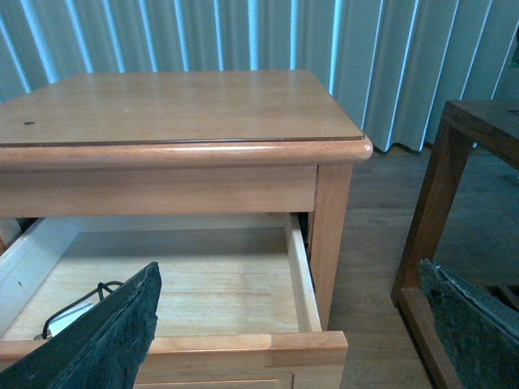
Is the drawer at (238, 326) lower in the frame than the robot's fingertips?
Yes.
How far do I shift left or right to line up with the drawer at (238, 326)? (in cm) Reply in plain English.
The arm's lateral step to align the jaws with the drawer is 3.3 centimeters left.
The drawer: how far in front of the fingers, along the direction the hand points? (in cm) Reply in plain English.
Along where the gripper points, the separation between its tips and the drawer is 17.2 centimeters.
